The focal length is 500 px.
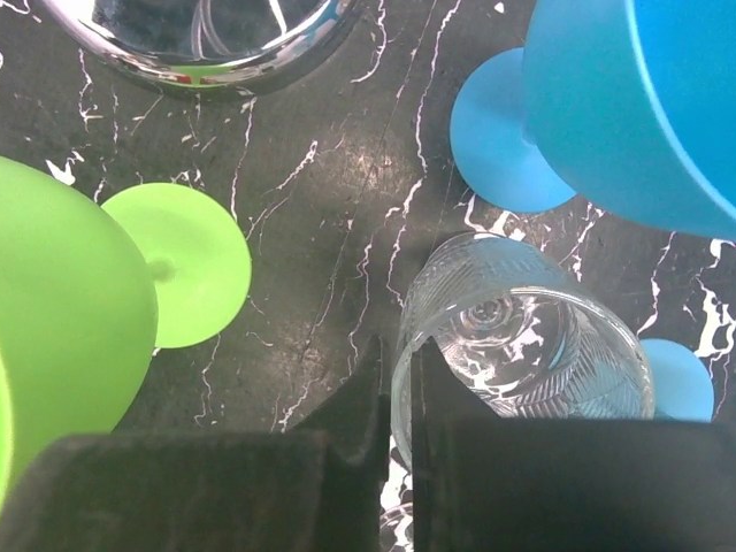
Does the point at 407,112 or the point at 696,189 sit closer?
the point at 696,189

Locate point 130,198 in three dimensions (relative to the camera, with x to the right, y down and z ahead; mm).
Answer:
(-103, -34, 227)

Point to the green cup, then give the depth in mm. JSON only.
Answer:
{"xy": [27, 299], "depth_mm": 77}

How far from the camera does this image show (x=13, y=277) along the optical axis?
7.6cm

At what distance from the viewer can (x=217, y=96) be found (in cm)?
22.4

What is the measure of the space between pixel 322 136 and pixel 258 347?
4.02 inches

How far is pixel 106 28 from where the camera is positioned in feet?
0.68

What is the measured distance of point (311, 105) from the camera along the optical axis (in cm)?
22.5

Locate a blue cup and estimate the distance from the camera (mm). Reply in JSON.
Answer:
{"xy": [728, 104], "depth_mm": 129}

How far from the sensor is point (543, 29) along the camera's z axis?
0.10 meters

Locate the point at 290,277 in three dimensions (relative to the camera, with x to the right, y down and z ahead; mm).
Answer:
(-35, 1, 235)

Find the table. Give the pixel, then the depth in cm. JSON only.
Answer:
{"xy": [303, 230], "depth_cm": 23.3}

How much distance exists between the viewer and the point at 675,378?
0.24m

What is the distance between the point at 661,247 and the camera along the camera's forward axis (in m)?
0.24

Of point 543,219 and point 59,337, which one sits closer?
point 59,337

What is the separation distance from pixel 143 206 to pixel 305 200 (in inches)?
2.76

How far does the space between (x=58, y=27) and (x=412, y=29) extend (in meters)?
0.15

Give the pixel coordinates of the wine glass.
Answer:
(521, 334)

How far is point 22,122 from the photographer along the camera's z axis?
225mm

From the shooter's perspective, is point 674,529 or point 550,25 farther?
point 550,25

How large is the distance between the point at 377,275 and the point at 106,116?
0.447 ft
